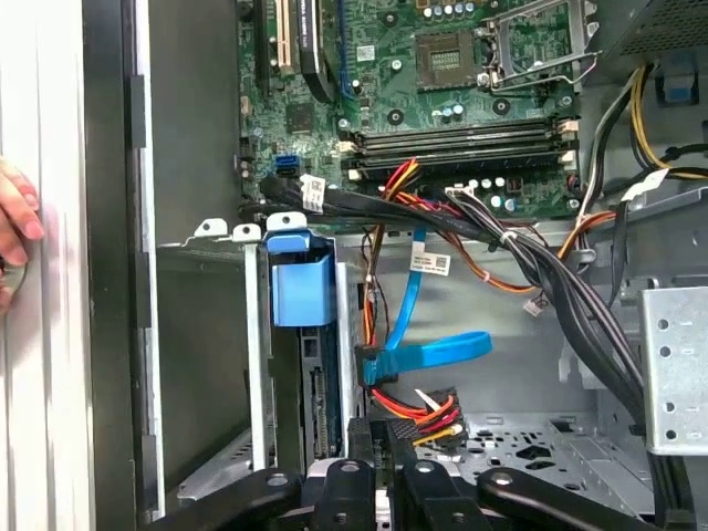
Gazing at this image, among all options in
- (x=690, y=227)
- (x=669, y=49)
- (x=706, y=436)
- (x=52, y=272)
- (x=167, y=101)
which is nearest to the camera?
(x=706, y=436)

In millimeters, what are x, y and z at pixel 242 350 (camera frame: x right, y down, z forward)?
(-81, 59, 328)

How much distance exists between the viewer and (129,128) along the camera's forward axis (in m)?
0.183

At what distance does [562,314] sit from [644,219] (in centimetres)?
6.4

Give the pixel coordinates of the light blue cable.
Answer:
(426, 354)

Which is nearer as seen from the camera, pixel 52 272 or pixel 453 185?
pixel 453 185

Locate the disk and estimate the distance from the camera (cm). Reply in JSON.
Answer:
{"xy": [322, 387], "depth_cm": 18.7}

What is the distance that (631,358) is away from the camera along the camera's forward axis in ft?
0.637

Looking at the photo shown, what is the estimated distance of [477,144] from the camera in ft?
0.991

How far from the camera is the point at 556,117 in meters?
0.290

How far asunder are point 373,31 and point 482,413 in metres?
0.294

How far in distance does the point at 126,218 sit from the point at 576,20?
0.970ft

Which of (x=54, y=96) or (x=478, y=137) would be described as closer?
(x=478, y=137)

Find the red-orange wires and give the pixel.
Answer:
(419, 413)

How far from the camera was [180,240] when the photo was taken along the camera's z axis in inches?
8.94

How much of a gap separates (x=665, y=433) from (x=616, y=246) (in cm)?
10.2

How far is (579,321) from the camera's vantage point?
0.200 metres

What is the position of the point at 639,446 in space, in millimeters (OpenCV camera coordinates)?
(163, 99, 244)

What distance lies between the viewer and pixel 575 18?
0.928 ft

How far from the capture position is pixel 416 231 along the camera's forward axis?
0.271 m
